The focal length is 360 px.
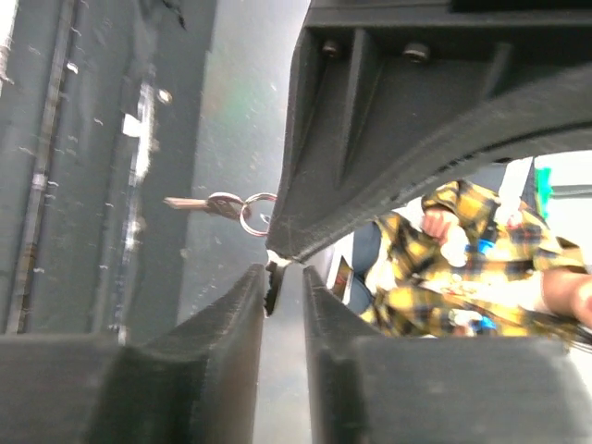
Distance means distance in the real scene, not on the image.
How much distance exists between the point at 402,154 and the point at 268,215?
0.365m

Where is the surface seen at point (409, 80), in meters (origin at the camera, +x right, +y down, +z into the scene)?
(0.033, -0.044, 0.107)

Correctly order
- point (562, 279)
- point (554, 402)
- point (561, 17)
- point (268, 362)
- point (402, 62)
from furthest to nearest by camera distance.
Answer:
point (562, 279) → point (268, 362) → point (402, 62) → point (561, 17) → point (554, 402)

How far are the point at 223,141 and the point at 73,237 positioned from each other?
18.3cm

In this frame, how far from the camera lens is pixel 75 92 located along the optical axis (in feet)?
0.810

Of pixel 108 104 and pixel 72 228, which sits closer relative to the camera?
pixel 72 228

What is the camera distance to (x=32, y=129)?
226 mm

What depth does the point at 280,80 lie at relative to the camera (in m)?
0.485

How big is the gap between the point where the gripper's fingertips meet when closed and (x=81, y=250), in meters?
0.178

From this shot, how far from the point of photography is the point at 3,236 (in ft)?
0.698

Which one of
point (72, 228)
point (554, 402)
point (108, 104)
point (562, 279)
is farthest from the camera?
point (562, 279)

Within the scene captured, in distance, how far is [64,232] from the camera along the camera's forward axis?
24.2 centimetres

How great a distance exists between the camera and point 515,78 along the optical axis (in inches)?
3.52

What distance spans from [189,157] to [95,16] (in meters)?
0.126

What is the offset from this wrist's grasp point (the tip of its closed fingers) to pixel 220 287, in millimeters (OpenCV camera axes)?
(-76, 45, 233)

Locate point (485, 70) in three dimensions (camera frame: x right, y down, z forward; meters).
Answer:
(0.049, -0.041, 0.095)

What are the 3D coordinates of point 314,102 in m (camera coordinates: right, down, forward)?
(0.005, -0.044, 0.127)

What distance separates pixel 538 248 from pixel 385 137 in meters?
1.052

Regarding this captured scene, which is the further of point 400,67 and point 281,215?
point 281,215

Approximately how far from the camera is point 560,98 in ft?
0.245

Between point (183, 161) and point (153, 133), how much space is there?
0.128ft

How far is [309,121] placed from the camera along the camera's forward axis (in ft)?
0.422

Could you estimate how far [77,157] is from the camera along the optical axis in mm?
248

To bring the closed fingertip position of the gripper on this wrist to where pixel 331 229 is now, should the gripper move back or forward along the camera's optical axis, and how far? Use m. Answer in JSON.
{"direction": "back", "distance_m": 0.025}

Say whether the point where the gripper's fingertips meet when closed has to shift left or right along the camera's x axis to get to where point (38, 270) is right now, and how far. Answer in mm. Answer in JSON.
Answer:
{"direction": "left", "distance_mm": 159}

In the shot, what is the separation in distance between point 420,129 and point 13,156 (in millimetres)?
236

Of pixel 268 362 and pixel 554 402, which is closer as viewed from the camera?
pixel 554 402
